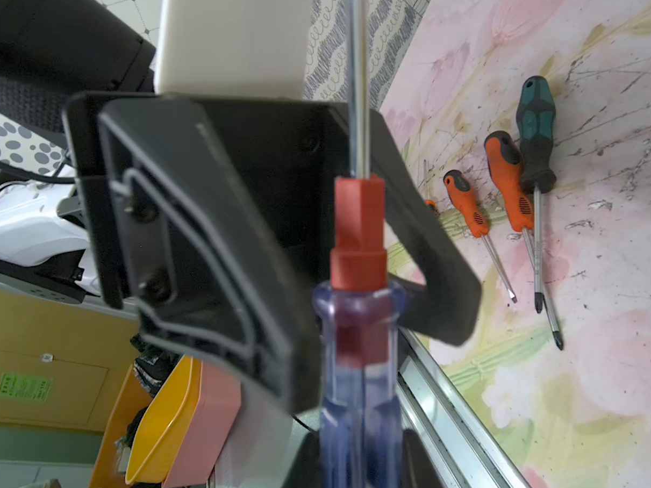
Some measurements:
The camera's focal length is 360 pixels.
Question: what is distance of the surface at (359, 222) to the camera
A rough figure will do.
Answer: approximately 0.08 m

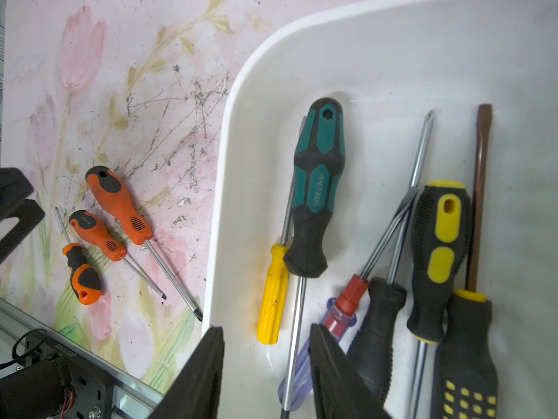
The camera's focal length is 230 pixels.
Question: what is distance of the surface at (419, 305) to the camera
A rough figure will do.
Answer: approximately 0.14 m

